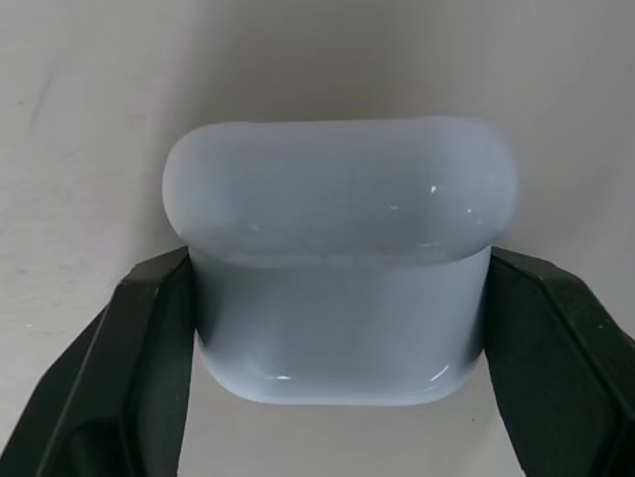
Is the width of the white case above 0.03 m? Yes.
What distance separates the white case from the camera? The z-distance from the camera to the white case is 0.081 m.
